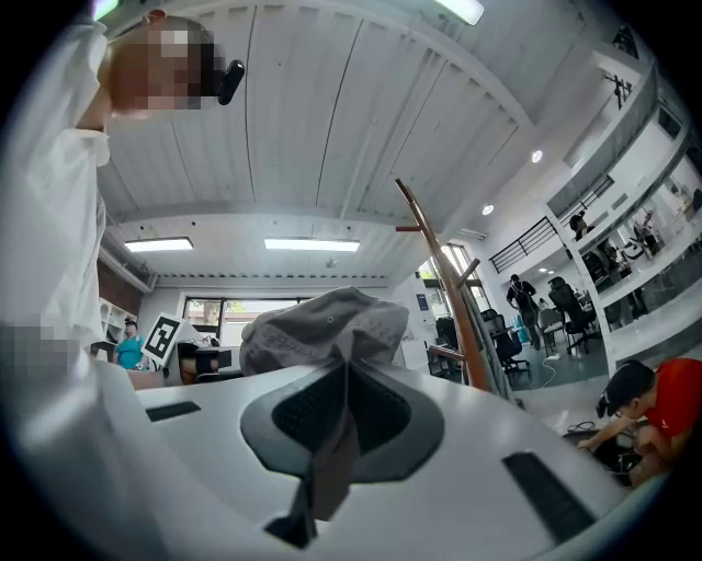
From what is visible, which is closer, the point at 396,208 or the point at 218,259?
the point at 396,208

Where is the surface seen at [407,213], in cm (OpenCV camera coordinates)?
(81.6, -91.5, 224.4)

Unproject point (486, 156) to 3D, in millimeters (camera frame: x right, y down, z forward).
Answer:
(1654, -1471, 1420)

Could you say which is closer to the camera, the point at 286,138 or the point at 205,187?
the point at 286,138

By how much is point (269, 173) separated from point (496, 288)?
771.2 cm

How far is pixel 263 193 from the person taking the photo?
164.0 centimetres

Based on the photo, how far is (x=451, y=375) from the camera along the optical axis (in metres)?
3.119

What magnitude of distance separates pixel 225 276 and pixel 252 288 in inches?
26.56

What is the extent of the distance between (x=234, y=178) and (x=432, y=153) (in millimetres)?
2127

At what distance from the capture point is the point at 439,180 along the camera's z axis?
5.795 feet

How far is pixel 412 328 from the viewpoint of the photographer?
11.696 feet

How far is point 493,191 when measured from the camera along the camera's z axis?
64.32 inches

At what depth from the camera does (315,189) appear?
5.663 ft

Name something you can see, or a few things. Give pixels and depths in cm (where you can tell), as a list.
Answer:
- cap (325,327)
- rack (453,290): 37.5 cm

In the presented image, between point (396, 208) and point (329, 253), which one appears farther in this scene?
point (329, 253)

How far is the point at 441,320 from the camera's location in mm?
3676

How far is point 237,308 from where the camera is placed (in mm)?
3295

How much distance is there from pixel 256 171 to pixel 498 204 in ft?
23.747
